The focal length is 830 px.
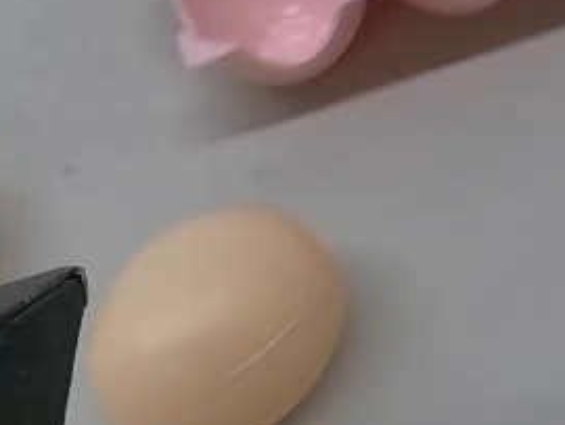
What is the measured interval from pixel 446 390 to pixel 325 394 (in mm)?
23

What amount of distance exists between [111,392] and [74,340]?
0.133 feet

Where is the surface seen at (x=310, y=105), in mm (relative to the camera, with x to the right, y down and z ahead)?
(7, -26, 202)

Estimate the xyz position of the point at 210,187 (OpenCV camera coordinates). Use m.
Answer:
(-0.017, -0.006, 0.193)

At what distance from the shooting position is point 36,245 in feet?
0.631

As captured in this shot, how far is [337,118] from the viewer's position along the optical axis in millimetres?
198

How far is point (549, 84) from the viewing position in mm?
190

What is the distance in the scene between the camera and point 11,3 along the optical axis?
0.819ft

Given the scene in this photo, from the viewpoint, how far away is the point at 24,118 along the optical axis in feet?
0.719

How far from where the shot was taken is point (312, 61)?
188 millimetres

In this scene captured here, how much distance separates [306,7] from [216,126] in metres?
0.036

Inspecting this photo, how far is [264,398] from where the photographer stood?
0.138 metres

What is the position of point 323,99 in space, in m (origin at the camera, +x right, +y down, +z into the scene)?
(0.010, -0.027, 0.203)

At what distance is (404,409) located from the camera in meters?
0.149

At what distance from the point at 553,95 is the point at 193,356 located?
10.6 centimetres

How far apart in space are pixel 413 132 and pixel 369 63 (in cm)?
2.7

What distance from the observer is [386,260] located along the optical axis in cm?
17.0
